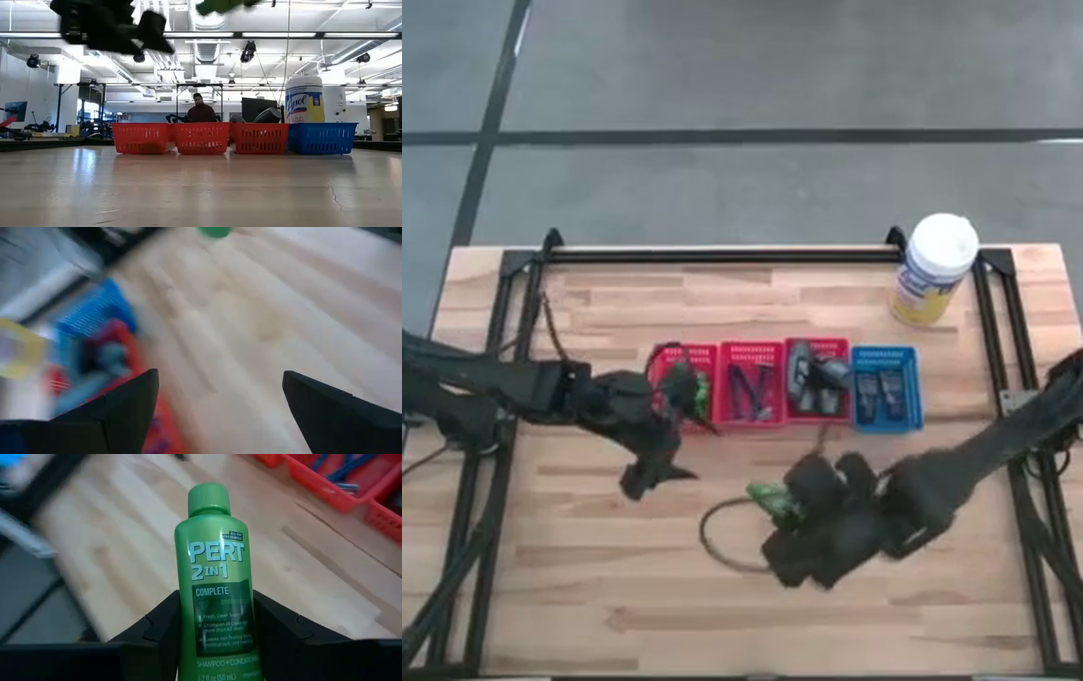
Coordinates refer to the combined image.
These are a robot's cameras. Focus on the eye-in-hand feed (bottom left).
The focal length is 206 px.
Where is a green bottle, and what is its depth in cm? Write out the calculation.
Location: (215, 580)
Opposite edges: (178, 583), (251, 581)
Size in pixels = √((251 − 178)² + (583 − 581)²) = 73 px
True size ≈ 2.9 cm
Depth = focal length × true size / size in pixels = 206 × 2.9 / 73 = 8.2 cm
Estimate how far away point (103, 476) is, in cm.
38.1
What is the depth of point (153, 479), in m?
0.355
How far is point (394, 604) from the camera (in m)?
0.232
